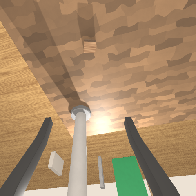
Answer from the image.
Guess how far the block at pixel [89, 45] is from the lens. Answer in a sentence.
Seen from the camera, the block at pixel [89, 45] lies at a depth of 30.5 centimeters.
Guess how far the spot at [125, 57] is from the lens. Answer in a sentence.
Seen from the camera, the spot at [125, 57] lies at a depth of 37.0 centimeters.
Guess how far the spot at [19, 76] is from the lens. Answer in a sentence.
Seen from the camera, the spot at [19, 76] lies at a depth of 119.8 centimeters.
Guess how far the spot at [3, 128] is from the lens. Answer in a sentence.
Seen from the camera, the spot at [3, 128] lies at a depth of 171.4 centimeters.
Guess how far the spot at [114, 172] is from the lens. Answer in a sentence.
Seen from the camera, the spot at [114, 172] lies at a depth of 244.2 centimeters.
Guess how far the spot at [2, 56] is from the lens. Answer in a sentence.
Seen from the camera, the spot at [2, 56] lies at a depth of 104.8 centimeters.
